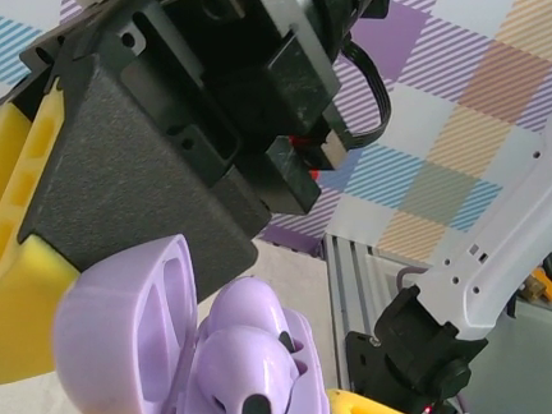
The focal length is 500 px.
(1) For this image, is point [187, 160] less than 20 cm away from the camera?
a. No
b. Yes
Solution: b
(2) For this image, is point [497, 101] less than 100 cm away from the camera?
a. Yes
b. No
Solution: a
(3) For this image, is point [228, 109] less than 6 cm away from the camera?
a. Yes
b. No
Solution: b
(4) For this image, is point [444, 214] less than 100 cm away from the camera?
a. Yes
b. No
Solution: a
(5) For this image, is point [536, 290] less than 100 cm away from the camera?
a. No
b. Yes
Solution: b
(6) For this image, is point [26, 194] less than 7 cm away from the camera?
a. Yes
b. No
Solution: b
